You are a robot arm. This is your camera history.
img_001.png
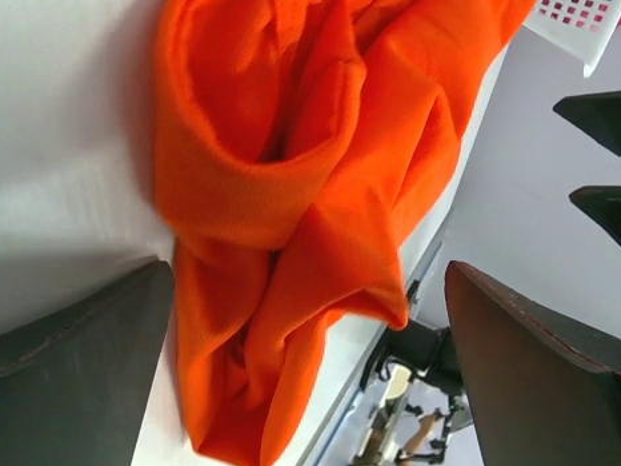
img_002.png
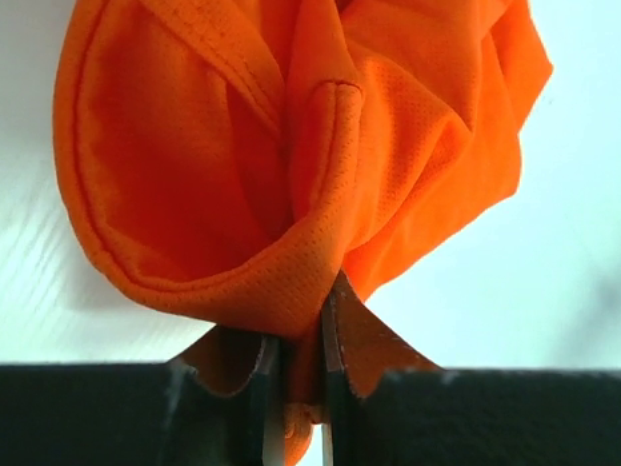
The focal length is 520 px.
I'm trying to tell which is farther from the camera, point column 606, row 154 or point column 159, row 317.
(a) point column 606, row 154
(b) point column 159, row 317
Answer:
a
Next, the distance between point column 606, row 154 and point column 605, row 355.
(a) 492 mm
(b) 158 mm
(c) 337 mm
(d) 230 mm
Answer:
c
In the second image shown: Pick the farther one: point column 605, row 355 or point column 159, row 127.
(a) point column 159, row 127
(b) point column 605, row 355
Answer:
b
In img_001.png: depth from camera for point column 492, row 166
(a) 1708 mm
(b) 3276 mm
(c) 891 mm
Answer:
c
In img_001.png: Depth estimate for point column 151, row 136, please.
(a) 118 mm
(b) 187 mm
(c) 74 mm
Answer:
a
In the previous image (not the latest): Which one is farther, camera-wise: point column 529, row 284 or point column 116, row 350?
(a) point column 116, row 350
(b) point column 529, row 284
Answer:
b
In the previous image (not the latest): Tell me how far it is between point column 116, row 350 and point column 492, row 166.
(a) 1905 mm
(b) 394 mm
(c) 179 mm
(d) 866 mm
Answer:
d
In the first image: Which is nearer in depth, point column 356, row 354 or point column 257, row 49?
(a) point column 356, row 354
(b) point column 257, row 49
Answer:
b
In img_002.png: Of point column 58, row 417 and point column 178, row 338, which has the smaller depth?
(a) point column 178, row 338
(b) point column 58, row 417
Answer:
b
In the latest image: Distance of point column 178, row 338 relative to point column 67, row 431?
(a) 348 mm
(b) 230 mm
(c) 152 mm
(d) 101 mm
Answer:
b
